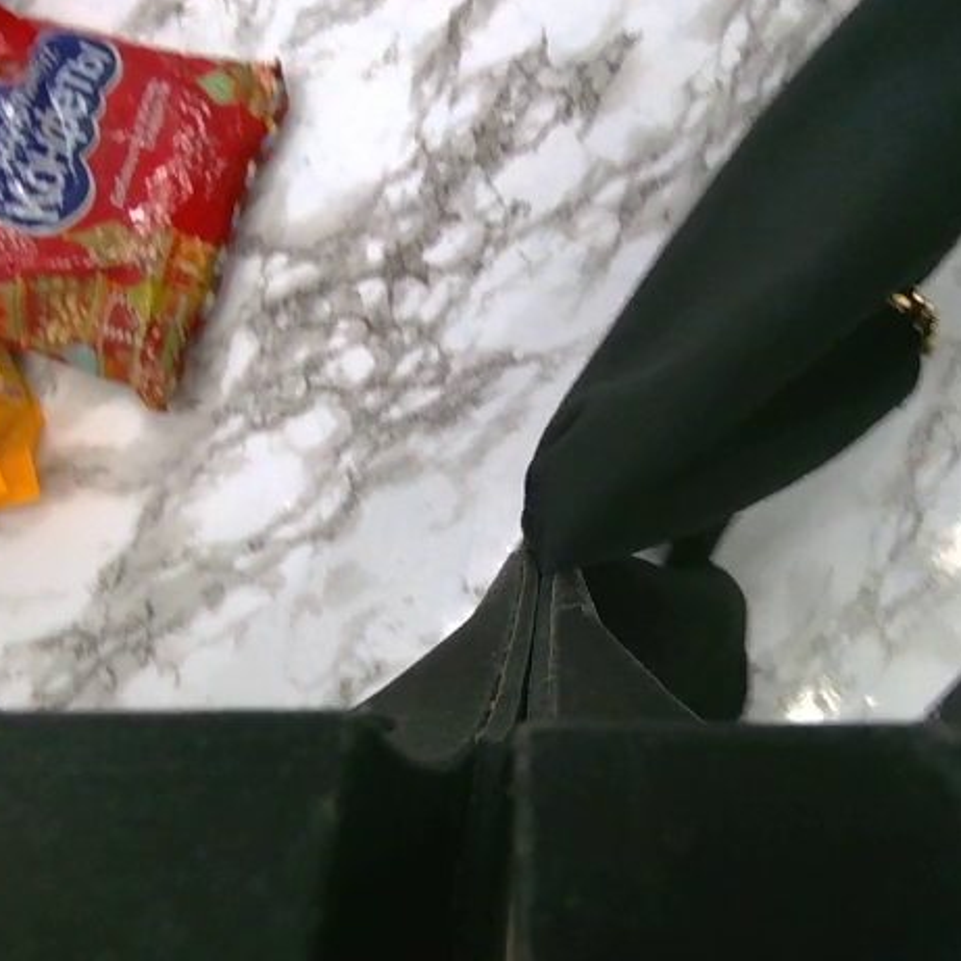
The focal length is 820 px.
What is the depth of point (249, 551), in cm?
46.9
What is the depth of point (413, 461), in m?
0.464
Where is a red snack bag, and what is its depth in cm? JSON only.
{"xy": [80, 163], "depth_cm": 43.6}
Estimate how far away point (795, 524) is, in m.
0.440
